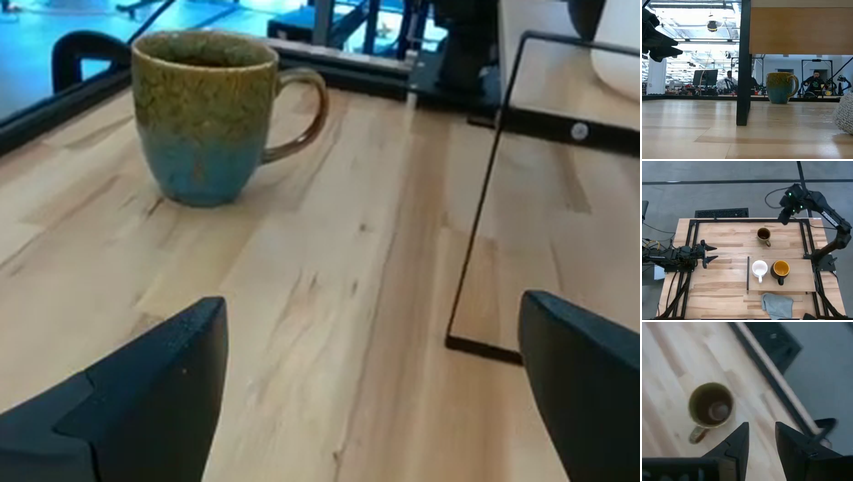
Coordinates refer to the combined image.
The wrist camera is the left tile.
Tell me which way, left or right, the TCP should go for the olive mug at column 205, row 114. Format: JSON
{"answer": "left"}

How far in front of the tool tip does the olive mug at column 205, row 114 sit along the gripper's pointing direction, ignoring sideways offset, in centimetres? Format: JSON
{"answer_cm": 30.3}

